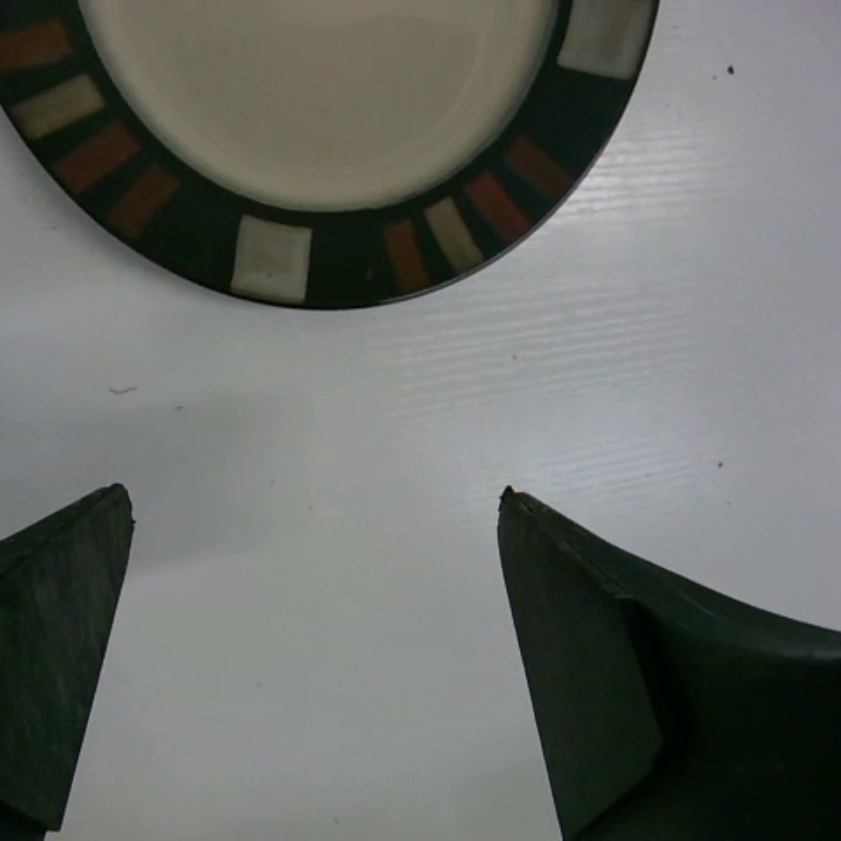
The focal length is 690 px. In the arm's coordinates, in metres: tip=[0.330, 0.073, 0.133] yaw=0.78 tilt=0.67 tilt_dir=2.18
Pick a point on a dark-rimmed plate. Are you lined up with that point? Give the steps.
Dark-rimmed plate: at (303, 106)
Where the gripper would land if it went straight down: (283, 403)
Error right in the image ≈ 0.009 m
Error up in the image ≈ 0.105 m
Image right, in the arm's axes = (cos(yaw), sin(yaw)) = (cos(0.78), sin(0.78)) = (0.711, 0.703)
Image up, in the arm's axes = (-sin(yaw), cos(yaw)) = (-0.703, 0.711)
Move = error right × image right + error up × image up = 0.009 × (0.711, 0.703) + 0.105 × (-0.703, 0.711) = (-0.067, 0.081) m
Target = tip + move = (0.330, 0.073) + (-0.067, 0.081) = (0.263, 0.154) m
Distance to move = √((-0.067)² + 0.081²) = 0.105 m
Lined up (within 0.02 m)? 0.105 ≥ 0.02, so no
